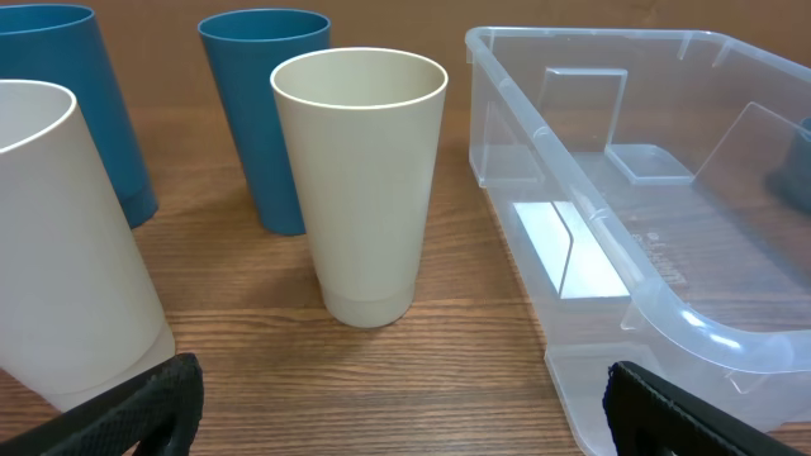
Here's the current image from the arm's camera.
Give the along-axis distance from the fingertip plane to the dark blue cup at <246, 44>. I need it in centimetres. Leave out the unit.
20.8

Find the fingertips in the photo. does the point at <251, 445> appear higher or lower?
lower

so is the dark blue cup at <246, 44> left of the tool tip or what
yes

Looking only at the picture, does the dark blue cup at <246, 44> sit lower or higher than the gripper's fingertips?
higher

